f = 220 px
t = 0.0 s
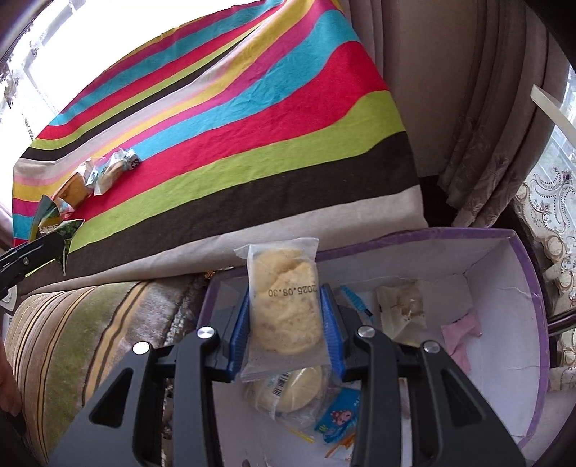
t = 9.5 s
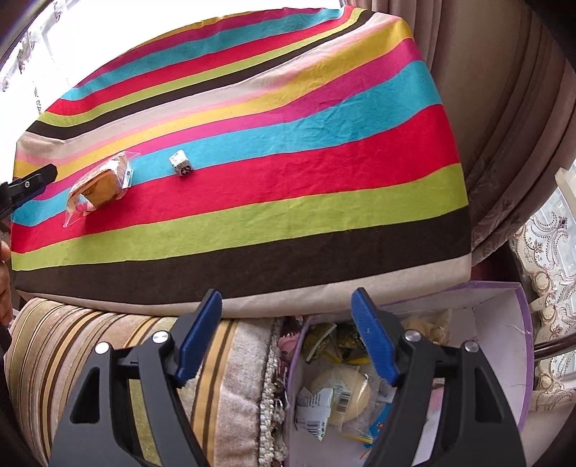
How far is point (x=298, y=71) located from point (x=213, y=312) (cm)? approx 34cm
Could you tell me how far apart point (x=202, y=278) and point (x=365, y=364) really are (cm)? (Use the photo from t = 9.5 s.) Around 19cm.
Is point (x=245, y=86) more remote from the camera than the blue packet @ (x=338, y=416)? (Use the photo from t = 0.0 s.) Yes
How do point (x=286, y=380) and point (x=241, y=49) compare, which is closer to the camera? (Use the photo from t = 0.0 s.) point (x=286, y=380)
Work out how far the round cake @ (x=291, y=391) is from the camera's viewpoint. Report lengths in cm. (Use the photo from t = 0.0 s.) Looks like 16cm.
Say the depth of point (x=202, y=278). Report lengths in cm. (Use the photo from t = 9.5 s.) 17cm or so.
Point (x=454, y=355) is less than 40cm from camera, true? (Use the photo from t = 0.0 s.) Yes
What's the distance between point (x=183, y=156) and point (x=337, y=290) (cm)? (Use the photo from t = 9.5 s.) 22cm
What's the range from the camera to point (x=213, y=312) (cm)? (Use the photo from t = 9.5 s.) Point (x=213, y=312) sits about 10cm away.
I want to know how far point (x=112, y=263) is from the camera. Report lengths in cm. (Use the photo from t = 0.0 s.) I'd estimate 16cm.
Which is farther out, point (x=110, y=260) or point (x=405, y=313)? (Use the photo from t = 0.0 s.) Point (x=405, y=313) is further.
